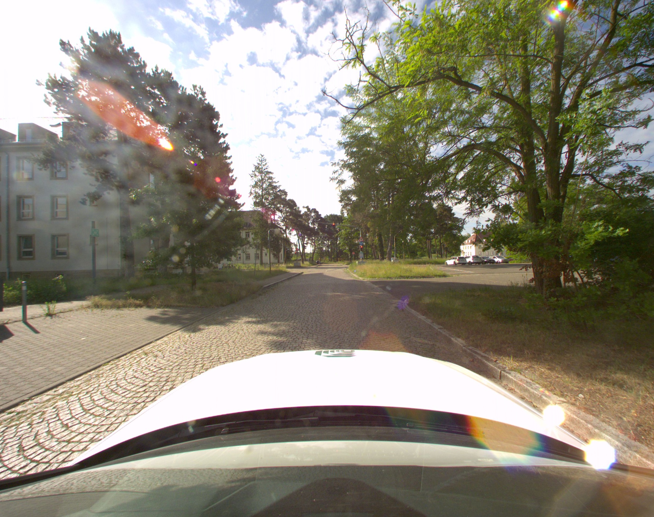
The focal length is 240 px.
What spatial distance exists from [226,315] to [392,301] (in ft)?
18.4

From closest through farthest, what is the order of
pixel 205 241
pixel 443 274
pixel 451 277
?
pixel 205 241 → pixel 451 277 → pixel 443 274

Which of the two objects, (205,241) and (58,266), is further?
(58,266)

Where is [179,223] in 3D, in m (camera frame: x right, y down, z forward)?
(-6.99, -1.52, 11.22)

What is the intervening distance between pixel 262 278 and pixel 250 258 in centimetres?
6284

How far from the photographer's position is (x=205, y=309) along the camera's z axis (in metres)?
8.51

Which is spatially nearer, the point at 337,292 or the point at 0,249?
the point at 337,292

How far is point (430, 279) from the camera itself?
55.3ft

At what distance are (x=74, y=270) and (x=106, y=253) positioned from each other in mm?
3255

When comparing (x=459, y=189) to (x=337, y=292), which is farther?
(x=337, y=292)

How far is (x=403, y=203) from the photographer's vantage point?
779 centimetres

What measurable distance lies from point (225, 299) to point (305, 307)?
3768mm

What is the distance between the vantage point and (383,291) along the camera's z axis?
38.3ft

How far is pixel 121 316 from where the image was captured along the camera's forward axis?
7.42 metres

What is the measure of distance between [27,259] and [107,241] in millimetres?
7175

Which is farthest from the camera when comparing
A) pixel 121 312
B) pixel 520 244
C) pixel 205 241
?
pixel 205 241

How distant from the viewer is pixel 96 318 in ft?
23.4

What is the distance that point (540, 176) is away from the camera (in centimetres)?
497

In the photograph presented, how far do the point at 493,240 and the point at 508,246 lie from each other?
0.28m

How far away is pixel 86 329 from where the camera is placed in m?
6.17

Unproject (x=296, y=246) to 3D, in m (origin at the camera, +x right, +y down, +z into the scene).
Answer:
(-8.65, -2.62, 59.68)

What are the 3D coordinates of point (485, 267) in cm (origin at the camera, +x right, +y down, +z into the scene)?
(1609, 113, 2560)

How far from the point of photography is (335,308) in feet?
25.0
